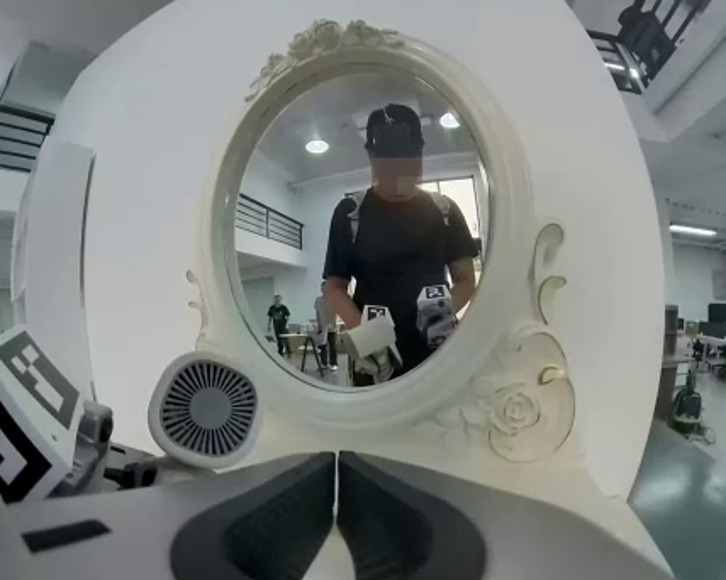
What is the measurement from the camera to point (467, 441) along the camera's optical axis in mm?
288

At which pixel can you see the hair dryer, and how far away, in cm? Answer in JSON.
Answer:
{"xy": [204, 406], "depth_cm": 11.3}

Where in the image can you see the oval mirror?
[368, 239]

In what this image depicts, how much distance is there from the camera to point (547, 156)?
0.29 metres

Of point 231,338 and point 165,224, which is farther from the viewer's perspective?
point 165,224

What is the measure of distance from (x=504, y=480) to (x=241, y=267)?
1.753ft

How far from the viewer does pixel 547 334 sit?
10.52 inches

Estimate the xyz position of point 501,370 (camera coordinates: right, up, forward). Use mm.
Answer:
(170, -93, 281)

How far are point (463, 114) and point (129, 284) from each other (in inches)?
32.40

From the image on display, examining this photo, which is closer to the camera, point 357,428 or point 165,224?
point 357,428

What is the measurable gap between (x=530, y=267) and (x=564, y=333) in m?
0.09

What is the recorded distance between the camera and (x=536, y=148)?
29.5cm

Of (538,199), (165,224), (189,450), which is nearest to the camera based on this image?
(189,450)

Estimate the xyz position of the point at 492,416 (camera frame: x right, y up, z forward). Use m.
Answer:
(0.164, -0.151, 0.275)

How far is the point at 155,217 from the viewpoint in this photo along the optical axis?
1.654 feet

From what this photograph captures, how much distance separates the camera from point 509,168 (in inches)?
11.10

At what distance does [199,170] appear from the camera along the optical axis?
0.45 metres

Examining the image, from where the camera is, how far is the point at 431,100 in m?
0.34

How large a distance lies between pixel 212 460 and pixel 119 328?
78.1 cm
